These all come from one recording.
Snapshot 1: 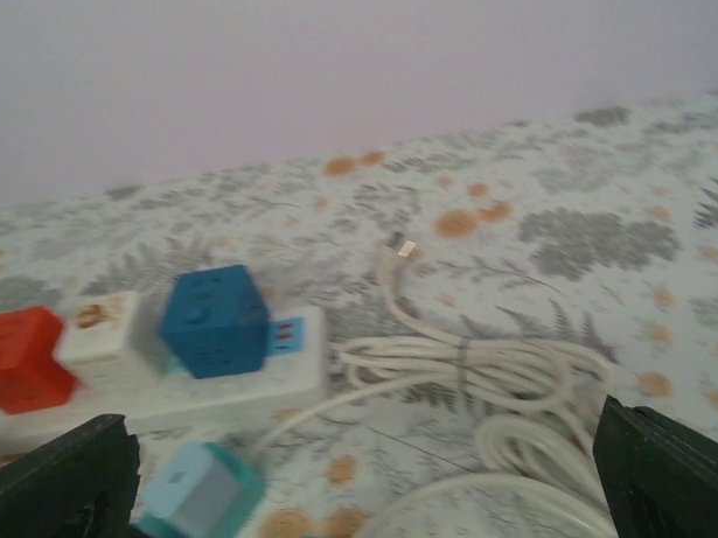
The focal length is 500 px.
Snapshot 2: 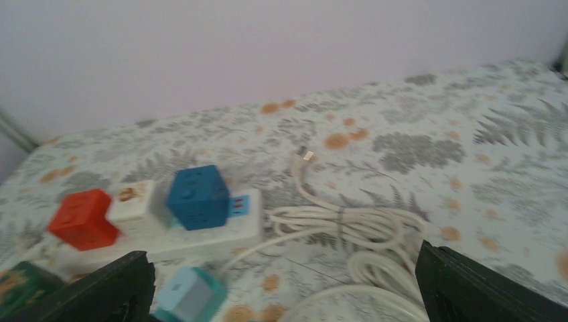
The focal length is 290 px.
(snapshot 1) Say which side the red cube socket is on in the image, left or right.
Left.
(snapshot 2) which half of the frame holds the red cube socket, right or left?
Left.
